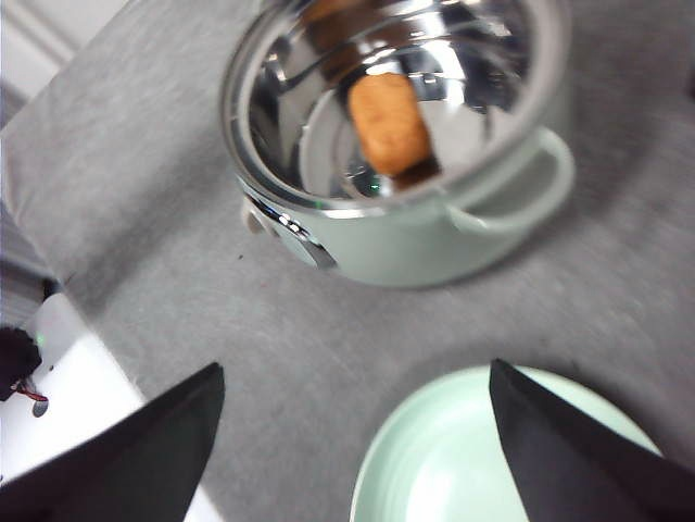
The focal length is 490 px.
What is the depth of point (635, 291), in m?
0.338
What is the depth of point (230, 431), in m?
0.399
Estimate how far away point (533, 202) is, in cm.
27.0
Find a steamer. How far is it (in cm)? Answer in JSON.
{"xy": [412, 218], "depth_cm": 27.6}
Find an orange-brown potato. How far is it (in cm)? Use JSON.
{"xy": [389, 120], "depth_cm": 34.5}
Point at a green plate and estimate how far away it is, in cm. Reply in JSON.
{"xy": [451, 457], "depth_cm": 32.9}
